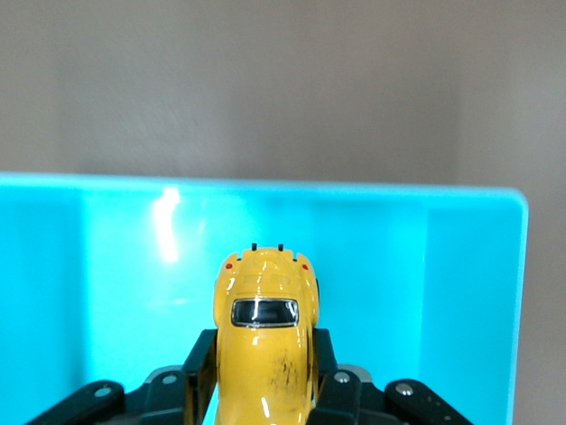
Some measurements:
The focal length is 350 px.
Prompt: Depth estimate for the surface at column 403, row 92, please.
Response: Approx. 27.3 centimeters.

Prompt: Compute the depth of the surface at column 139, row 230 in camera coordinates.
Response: Approx. 25.2 centimeters.

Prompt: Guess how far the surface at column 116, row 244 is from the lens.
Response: Approx. 25.1 centimeters.

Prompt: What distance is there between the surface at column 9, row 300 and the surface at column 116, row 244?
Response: Approx. 6.8 centimeters.

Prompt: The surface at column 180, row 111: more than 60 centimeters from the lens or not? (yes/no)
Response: No.

